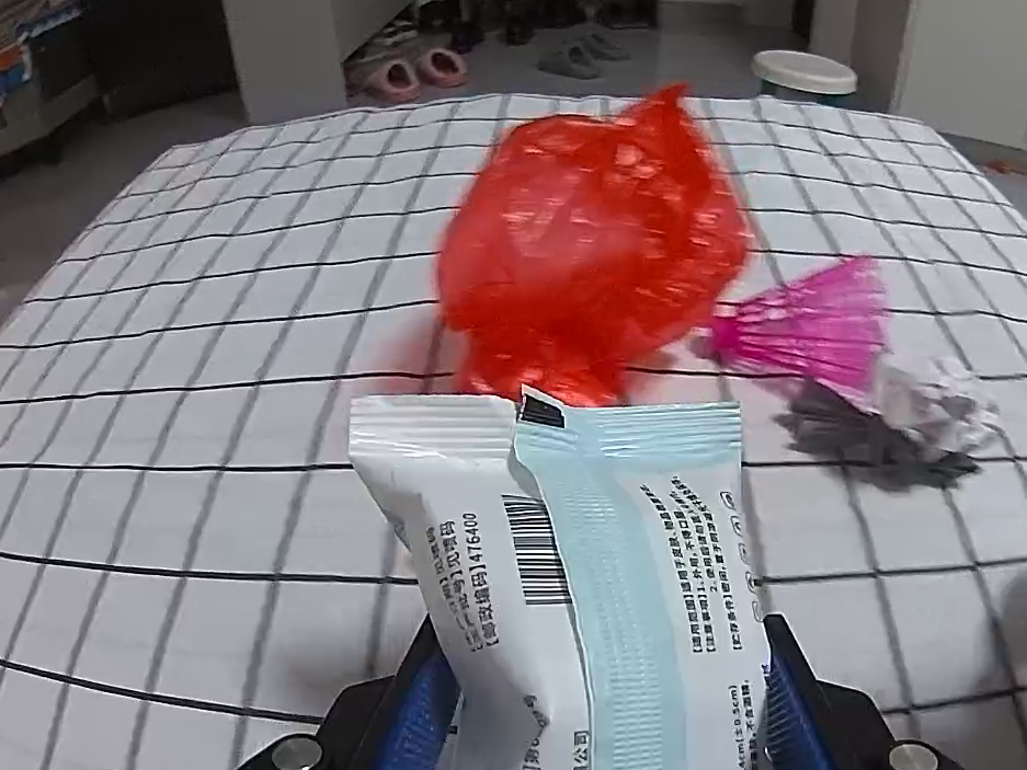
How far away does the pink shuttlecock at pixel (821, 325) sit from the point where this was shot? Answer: Looks like 24cm.
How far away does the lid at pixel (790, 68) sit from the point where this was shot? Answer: Looks like 135cm.
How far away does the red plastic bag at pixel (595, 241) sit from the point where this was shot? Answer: Looks like 17cm.
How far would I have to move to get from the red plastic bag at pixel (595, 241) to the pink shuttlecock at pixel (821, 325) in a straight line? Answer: I get 11cm.
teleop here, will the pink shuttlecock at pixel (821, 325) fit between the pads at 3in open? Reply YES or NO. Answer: YES
